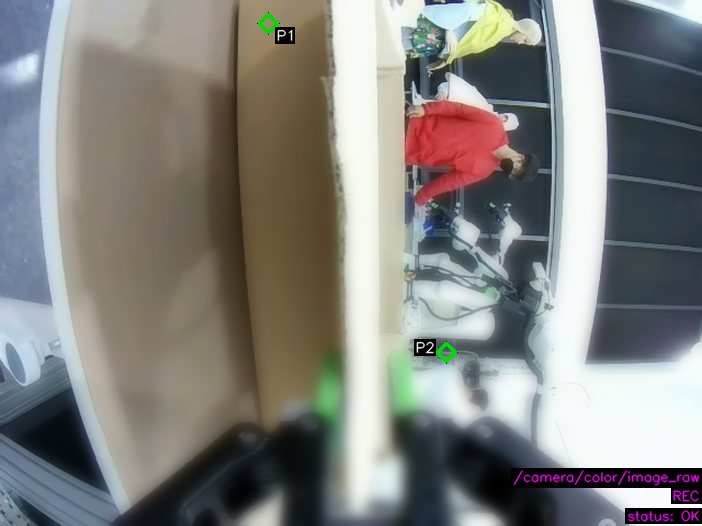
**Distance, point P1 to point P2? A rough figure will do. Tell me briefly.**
roughly 538 cm

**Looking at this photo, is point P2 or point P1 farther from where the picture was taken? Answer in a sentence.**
Point P2 is further away.

